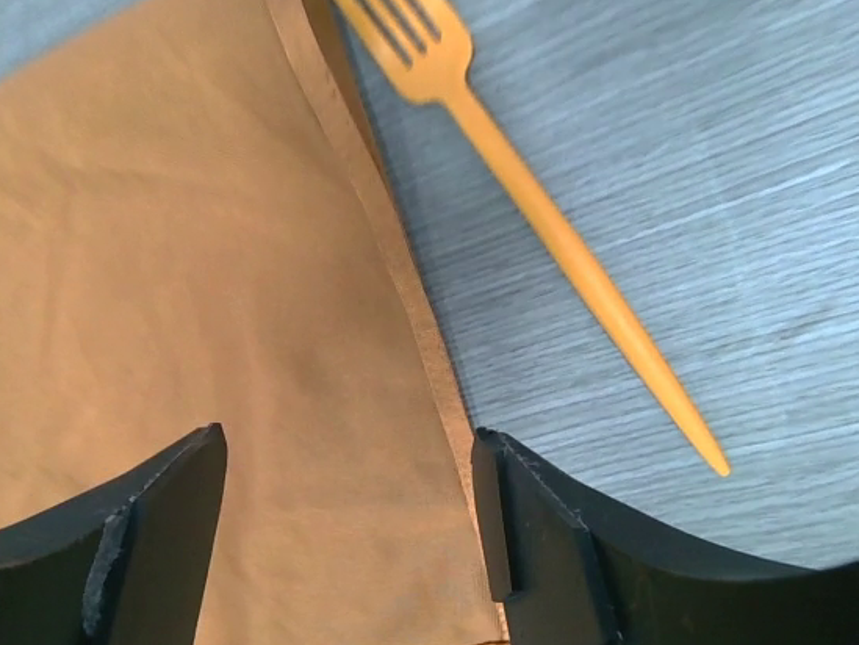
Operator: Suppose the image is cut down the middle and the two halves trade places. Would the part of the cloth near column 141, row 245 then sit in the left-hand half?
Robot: no
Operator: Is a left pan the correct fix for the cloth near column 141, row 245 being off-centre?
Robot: yes
